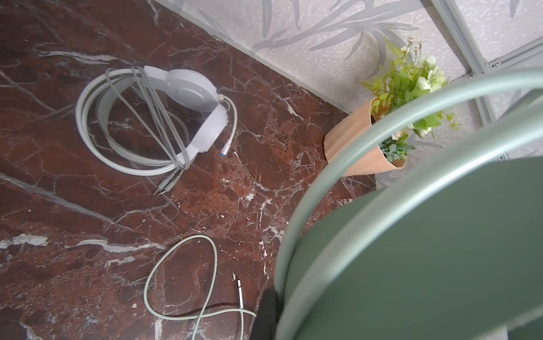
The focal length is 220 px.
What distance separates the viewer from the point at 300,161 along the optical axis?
0.640 m

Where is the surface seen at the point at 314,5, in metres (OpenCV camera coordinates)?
(0.106, -0.371, 0.541)

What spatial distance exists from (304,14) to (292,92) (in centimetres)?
19.4

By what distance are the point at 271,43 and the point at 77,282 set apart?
0.632 meters

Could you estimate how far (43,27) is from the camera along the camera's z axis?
14.84 inches

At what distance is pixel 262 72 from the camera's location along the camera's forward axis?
64.0 cm

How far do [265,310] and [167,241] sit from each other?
1.212 feet

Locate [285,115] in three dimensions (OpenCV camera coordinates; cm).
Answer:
(4.4, -14.7, 65.0)

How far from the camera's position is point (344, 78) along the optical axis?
2.445 feet

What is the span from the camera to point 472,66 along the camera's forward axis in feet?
2.106

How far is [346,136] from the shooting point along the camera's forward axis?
24.61 inches

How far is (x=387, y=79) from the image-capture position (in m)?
0.581

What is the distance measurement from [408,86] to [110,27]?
0.638 metres

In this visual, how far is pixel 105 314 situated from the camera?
0.328m

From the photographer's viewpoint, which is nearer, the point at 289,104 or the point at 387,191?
the point at 387,191

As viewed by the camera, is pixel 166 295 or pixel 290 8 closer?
pixel 166 295

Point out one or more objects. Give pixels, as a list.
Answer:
- white headphones (152, 121)

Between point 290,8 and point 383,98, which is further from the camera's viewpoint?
point 383,98
